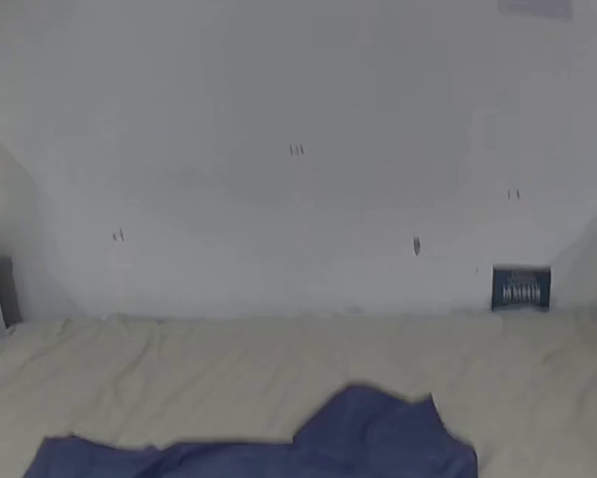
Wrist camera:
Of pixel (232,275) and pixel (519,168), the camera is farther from pixel (232,275).
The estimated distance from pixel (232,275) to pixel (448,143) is 73.8 centimeters.
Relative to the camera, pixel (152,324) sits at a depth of 117.7 centimeters.
